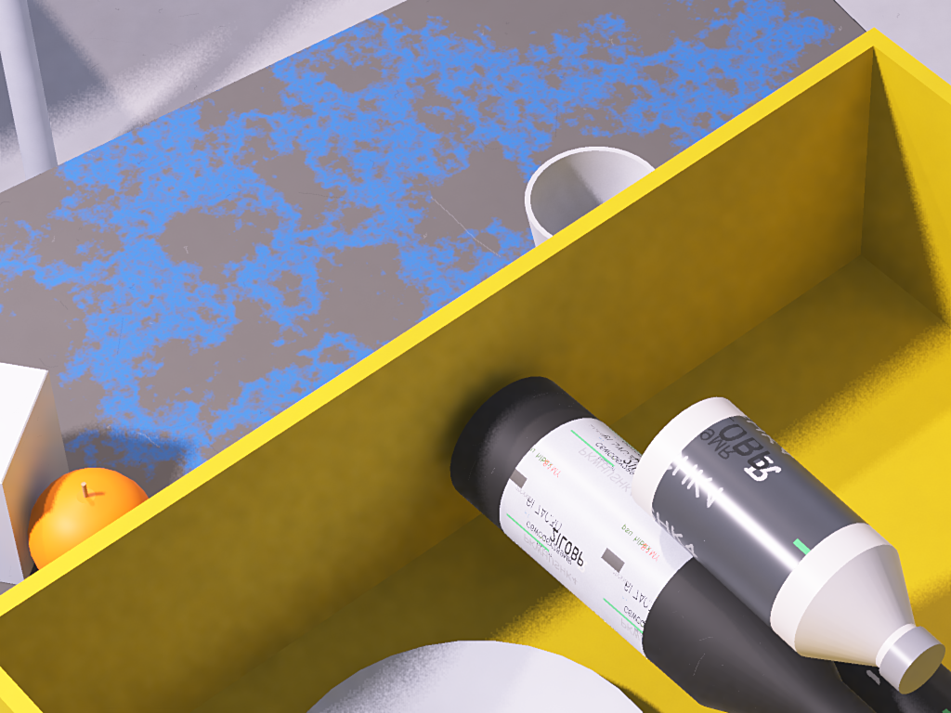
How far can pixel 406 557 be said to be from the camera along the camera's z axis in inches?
75.32

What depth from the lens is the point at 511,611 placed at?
6.218 feet

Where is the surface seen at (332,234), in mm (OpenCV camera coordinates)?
(-82, -70, 2075)

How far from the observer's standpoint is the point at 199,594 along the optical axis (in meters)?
1.80

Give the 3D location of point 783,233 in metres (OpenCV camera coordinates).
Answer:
(0.168, -0.067, 1.973)

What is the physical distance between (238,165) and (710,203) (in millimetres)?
337

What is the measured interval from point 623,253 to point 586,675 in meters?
0.22

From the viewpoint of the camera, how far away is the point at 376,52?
216.8 centimetres

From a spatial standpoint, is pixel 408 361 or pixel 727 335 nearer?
pixel 408 361

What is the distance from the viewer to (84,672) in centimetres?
177.5

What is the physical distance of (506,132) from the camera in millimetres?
2121

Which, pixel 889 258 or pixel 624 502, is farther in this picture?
pixel 889 258

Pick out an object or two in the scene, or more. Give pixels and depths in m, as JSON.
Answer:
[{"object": "bottle", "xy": [783, 543], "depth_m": 1.692}]

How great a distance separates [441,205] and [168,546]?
395 millimetres

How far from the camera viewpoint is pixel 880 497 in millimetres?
1934

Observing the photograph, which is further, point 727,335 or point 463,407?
point 727,335

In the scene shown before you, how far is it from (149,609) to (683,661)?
0.863 ft

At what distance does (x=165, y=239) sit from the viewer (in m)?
2.08
